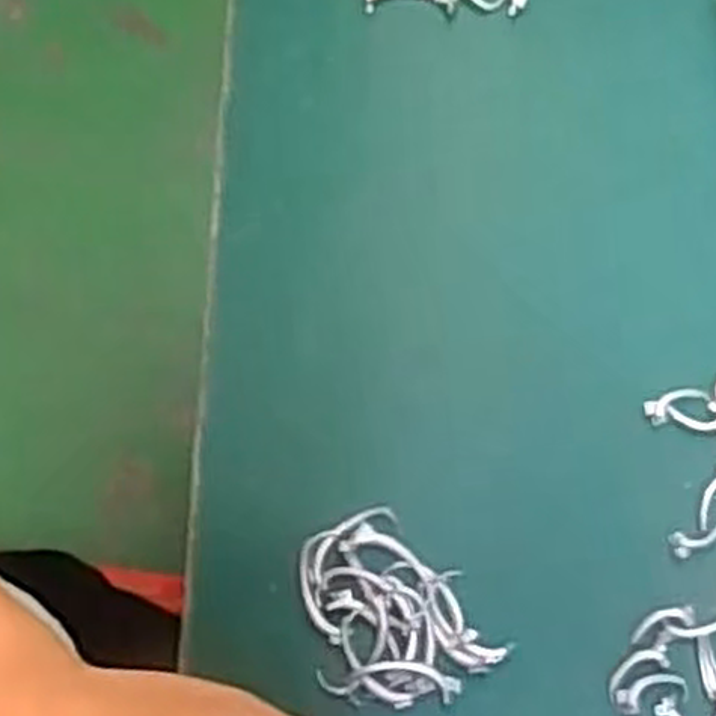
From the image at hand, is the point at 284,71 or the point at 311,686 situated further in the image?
the point at 284,71

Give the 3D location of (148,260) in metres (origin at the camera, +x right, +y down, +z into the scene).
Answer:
(-0.205, -0.097, 1.154)

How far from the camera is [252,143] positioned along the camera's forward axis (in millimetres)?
370

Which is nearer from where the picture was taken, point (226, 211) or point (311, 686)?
point (311, 686)

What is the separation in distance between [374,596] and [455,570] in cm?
2.5

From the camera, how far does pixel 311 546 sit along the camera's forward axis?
333 millimetres

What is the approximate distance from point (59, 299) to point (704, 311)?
0.899m

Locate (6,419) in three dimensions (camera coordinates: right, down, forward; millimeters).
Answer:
(-332, 60, 1119)

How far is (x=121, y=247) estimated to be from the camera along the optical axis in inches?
45.61

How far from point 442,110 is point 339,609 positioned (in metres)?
0.165

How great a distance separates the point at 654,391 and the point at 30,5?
3.454 ft

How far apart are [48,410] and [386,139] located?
0.821 metres

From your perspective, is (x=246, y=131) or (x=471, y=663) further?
(x=246, y=131)

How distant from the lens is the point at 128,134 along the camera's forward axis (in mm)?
1173

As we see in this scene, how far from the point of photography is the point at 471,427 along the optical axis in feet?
1.132

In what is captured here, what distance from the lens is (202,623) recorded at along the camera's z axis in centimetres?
33.0

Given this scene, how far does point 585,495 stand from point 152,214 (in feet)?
2.894

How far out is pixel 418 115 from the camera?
37.3cm

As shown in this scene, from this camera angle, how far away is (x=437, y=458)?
13.50 inches

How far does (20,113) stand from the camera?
1193 mm

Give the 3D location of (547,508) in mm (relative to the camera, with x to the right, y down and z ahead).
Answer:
(58, 46, 336)
